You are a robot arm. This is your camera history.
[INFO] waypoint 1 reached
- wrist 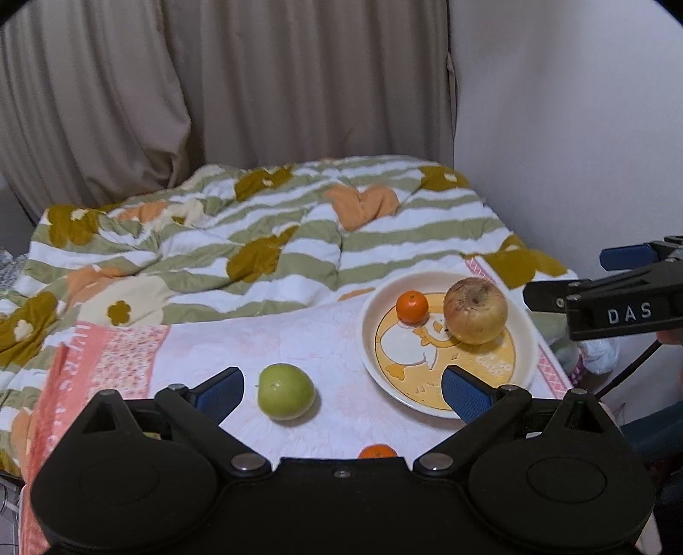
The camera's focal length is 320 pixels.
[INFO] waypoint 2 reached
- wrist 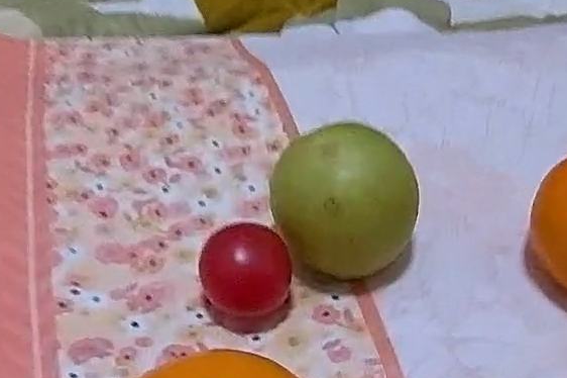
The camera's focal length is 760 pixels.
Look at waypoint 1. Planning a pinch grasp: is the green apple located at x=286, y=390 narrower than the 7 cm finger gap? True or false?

True.

